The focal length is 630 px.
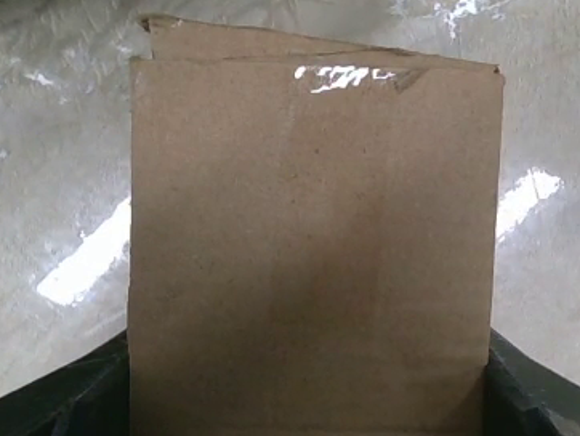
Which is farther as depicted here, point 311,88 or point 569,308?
point 569,308

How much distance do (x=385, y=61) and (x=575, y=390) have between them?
59 mm

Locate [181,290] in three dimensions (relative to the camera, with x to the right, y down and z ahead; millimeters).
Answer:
(-18, 12, 105)

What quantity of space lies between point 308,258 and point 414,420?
33 millimetres

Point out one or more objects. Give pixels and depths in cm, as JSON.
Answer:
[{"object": "box", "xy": [313, 340], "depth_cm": 10.4}]

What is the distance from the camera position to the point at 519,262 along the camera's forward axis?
0.708 ft

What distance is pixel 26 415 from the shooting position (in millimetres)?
86

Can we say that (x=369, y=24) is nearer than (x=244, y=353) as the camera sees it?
No

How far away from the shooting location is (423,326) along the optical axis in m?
0.103

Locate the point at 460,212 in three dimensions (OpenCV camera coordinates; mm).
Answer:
(28, -1, 100)

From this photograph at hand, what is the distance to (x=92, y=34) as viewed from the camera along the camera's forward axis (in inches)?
8.25

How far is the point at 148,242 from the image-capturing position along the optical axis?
104 mm

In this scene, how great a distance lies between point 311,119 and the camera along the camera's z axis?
0.328ft

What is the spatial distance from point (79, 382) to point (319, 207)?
46 mm

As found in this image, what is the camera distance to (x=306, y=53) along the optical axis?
10.0cm

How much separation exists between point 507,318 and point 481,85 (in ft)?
0.461

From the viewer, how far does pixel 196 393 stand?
0.107 meters
